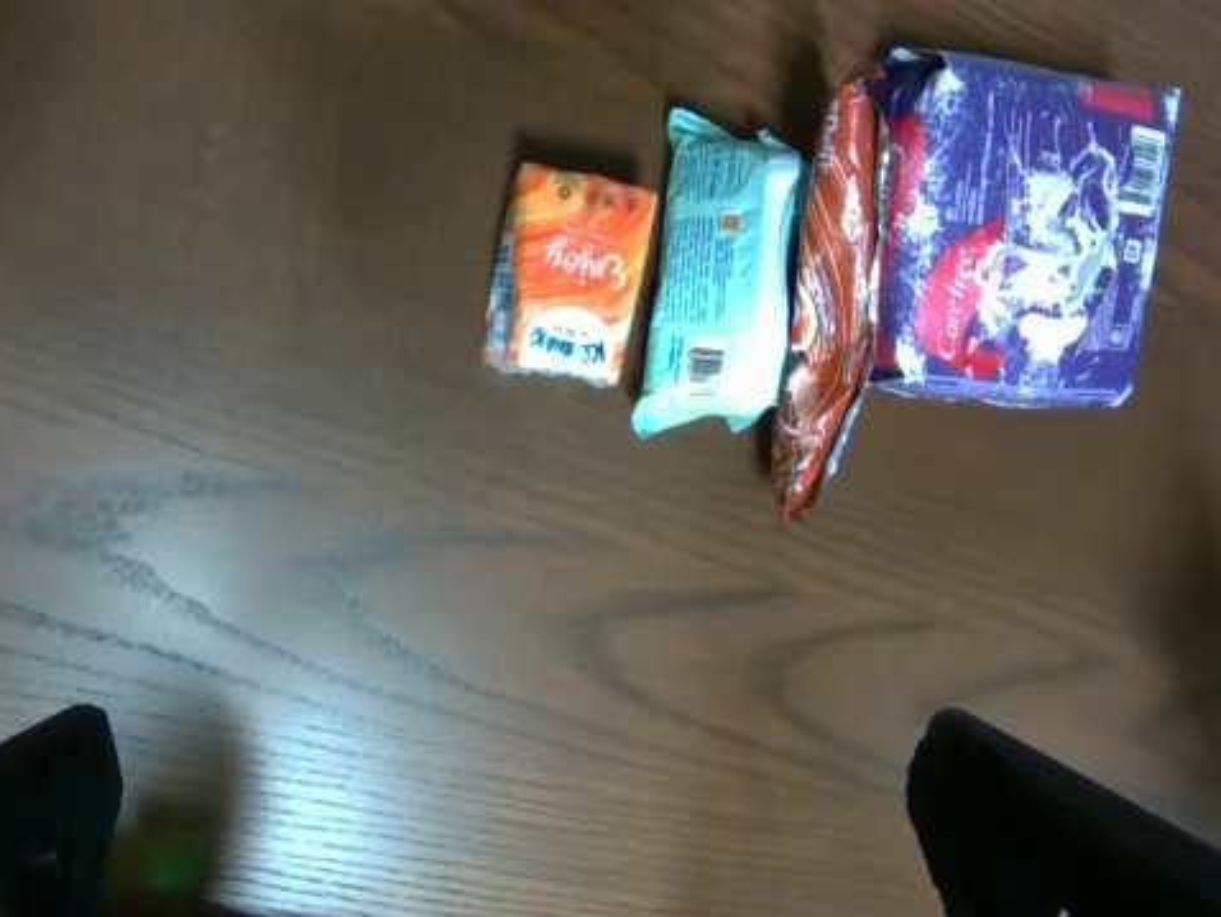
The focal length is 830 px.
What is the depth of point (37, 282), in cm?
29.4
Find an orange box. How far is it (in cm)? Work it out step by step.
Position in the image: (576, 233)
Edge pixels: (549, 371), (588, 173)
Span in the image = √((588 - 549)² + (371 - 173)²) = 202 px
Actual span ≈ 7.4 cm
Distance = focal length × actual span / span in the image = 830 × 7.4 / 202 = 30.4 cm
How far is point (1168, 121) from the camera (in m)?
0.327
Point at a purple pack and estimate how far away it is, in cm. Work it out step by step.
Position in the image: (1025, 164)
Edge pixels: (991, 401), (1028, 68)
Span in the image = √((1028 - 991)² + (401 - 68)²) = 335 px
Actual span ≈ 12.6 cm
Distance = focal length × actual span / span in the image = 830 × 12.6 / 335 = 31.2 cm
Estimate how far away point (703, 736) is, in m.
0.384
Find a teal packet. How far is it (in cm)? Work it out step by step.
Position in the image: (719, 330)
Edge pixels: (706, 415), (738, 140)
Span in the image = √((738 - 706)² + (415 - 140)²) = 277 px
Actual span ≈ 10.4 cm
Distance = focal length × actual span / span in the image = 830 × 10.4 / 277 = 31.2 cm
